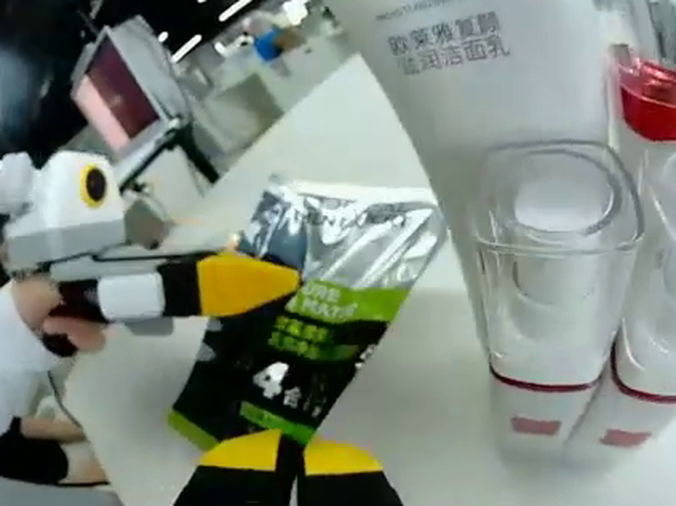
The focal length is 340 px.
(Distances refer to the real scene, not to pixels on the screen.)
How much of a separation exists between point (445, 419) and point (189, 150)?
2.592ft

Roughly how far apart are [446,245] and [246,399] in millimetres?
152

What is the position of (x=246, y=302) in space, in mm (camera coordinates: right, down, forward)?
(-43, 23, 154)

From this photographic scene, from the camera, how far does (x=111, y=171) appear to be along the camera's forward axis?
0.593 ft

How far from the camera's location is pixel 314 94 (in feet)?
2.39

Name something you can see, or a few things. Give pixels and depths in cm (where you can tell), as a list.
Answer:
- white Revitalift tube [462, 55]: 5.2 cm
- red-banded bottle [672, 86]

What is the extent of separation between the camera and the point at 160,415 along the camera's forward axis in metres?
0.22

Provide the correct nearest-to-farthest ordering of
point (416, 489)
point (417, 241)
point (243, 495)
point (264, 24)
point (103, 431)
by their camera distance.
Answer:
1. point (243, 495)
2. point (416, 489)
3. point (417, 241)
4. point (103, 431)
5. point (264, 24)

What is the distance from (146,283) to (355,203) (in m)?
0.11

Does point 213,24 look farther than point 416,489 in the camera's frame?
Yes

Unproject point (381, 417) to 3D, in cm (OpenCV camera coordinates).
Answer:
(2.3, 8.0, 15.2)

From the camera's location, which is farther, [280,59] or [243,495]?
[280,59]

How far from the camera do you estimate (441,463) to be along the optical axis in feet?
0.40

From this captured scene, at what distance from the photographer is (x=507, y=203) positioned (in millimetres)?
52

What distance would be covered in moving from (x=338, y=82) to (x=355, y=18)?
74.1 cm

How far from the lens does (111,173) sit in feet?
0.59

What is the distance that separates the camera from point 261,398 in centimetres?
14.1

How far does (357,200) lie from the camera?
0.589ft
